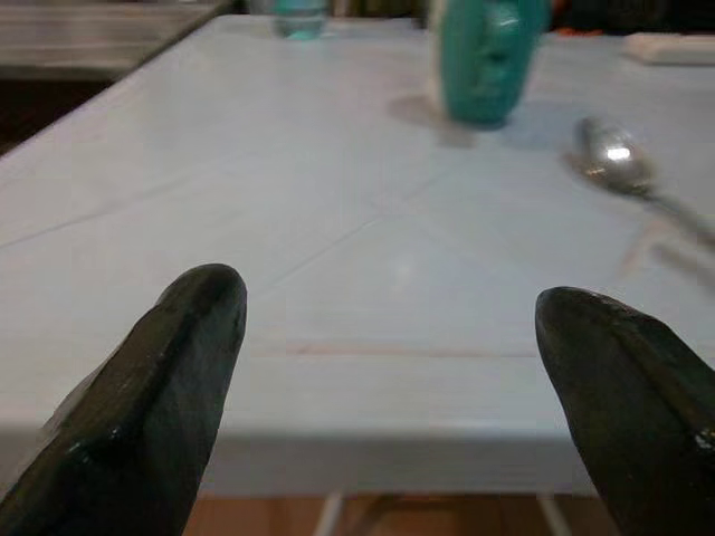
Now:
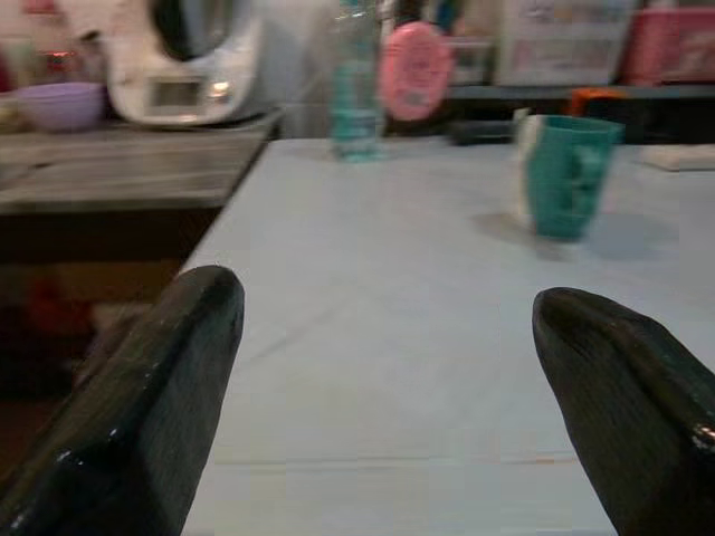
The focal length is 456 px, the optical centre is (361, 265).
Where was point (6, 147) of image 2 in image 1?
out of view
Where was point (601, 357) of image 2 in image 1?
on the gripper
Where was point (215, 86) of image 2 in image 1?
out of view
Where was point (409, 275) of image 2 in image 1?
[282, 154]
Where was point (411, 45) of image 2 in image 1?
out of view
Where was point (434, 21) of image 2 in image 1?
out of view
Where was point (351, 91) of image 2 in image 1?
out of view
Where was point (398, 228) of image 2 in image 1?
[302, 107]
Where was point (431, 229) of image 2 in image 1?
[338, 110]
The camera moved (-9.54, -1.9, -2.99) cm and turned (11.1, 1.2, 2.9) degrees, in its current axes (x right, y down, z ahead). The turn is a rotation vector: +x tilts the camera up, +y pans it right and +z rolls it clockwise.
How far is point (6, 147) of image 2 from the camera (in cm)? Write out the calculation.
In image 1: out of view, so can't triangulate
Estimated depth ≈ 76.1 cm
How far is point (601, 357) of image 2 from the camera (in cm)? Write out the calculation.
In image 1: it moves with the camera, so can't triangulate
Estimated depth ≈ 7.6 cm
